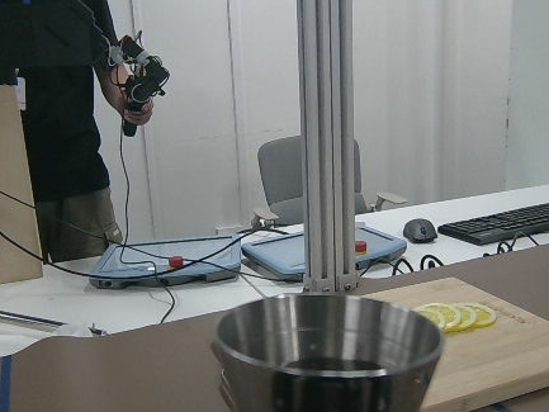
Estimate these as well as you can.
**What's the camera's distance to the point at column 439, row 226? I need it in centimetres. Digits only.**
139

**Which one is less deep in the scene, the point at column 254, row 255 or the point at column 226, row 171?**
point at column 254, row 255

**Quick one: depth of the point at column 434, row 242? I need it in centimetres. Digits only.**
132

**Please verify whether the lens is less than 500 cm from the point at column 227, row 135. (yes/no)**
Yes.

**Is the point at column 236, row 202 nearer to the camera than the point at column 543, row 230, or the other way round?**
point at column 543, row 230

